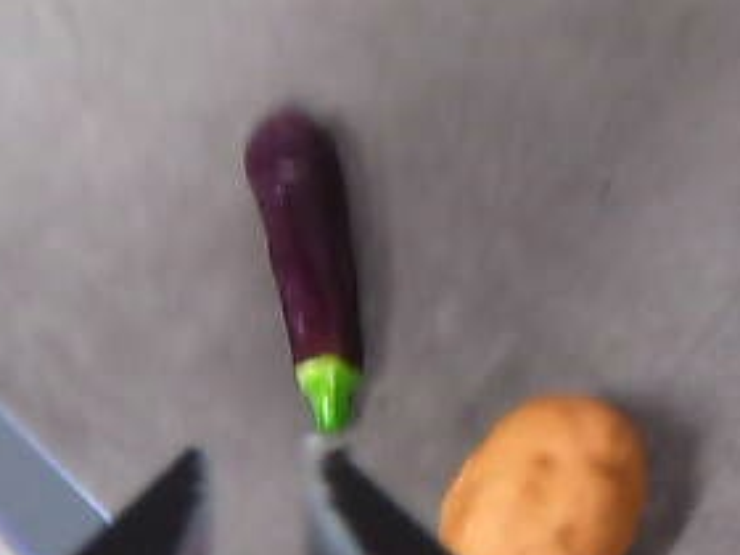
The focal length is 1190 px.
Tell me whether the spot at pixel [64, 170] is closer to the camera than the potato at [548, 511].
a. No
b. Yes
a.
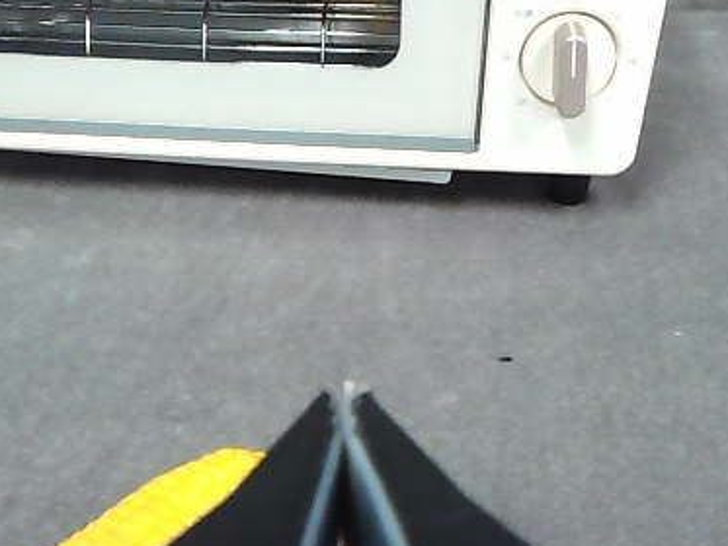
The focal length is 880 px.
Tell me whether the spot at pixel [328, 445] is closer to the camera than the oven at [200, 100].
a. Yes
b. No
a.
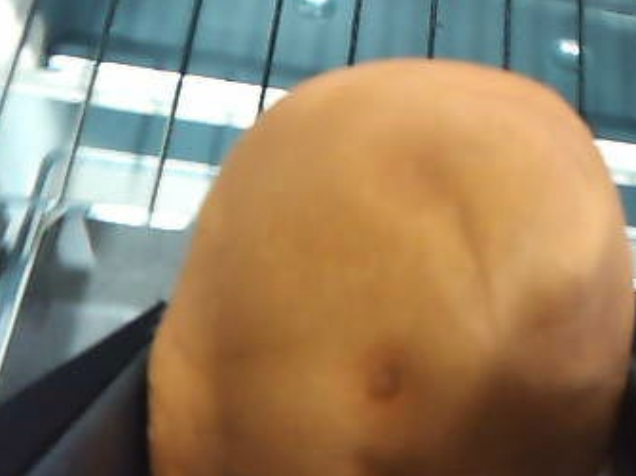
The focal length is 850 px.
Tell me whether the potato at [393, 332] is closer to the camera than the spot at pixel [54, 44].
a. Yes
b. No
a.
